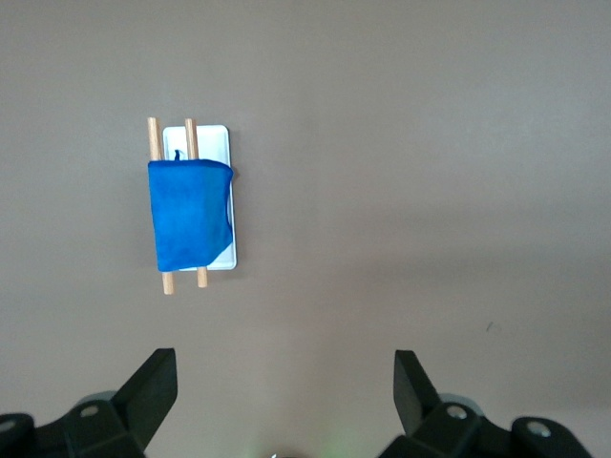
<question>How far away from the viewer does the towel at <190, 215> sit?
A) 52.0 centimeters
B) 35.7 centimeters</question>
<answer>A</answer>
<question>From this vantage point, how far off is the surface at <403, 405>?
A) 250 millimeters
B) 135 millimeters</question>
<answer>B</answer>
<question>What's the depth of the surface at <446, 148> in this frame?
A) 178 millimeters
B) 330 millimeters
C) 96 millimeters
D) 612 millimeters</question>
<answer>D</answer>
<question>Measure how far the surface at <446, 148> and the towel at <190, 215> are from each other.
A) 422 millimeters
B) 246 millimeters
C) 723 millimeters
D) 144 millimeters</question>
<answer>A</answer>
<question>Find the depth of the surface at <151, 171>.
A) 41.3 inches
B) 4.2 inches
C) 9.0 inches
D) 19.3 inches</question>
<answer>D</answer>
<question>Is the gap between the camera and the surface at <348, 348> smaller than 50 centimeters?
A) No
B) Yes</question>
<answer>A</answer>
